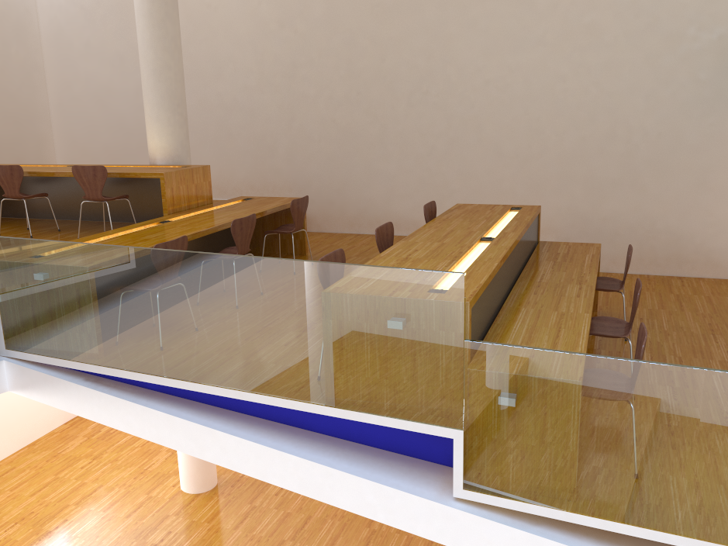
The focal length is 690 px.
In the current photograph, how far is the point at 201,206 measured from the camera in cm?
665

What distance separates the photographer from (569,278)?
15.9ft

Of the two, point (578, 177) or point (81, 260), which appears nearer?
point (81, 260)

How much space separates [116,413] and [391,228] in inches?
88.0

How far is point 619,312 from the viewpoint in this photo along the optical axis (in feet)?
19.9

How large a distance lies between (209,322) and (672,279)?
17.1 ft

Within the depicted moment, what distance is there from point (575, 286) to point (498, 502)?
73.3 inches

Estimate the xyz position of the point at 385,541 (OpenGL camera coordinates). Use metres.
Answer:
(0.22, -2.72, -6.99)

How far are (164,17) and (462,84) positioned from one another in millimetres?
3171

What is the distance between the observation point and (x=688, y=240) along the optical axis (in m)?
7.12

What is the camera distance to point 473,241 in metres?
4.66

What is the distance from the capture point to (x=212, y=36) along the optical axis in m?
8.40

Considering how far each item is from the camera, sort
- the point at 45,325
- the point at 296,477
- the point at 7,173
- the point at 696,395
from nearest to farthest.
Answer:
1. the point at 696,395
2. the point at 296,477
3. the point at 45,325
4. the point at 7,173

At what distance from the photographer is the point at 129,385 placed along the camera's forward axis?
4.32m

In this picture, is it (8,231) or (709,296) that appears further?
(8,231)

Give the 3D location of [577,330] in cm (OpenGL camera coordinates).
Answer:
(116, -32, -377)

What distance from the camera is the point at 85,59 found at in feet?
29.9

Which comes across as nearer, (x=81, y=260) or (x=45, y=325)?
(x=81, y=260)

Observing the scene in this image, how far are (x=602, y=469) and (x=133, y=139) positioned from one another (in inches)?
308

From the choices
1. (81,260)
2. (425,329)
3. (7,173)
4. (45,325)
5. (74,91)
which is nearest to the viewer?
(425,329)

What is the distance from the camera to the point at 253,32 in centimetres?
821

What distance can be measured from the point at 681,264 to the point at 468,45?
3.22 metres

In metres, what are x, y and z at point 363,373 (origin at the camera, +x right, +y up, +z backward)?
(0.00, -0.50, -3.45)
